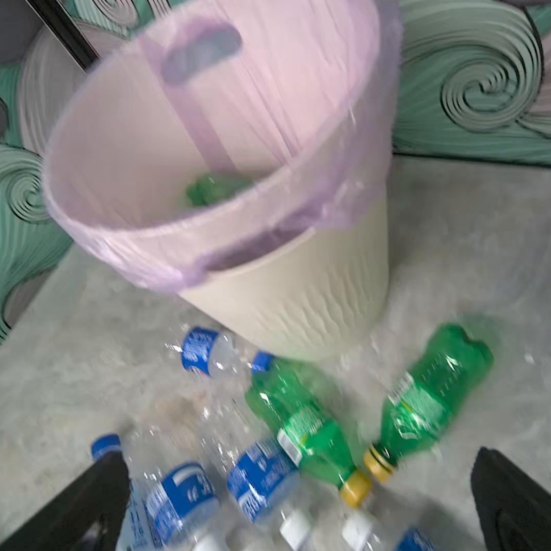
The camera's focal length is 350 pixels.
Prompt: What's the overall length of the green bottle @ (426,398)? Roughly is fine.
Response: approximately 0.15 m

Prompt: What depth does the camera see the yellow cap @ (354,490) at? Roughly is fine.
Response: approximately 0.32 m

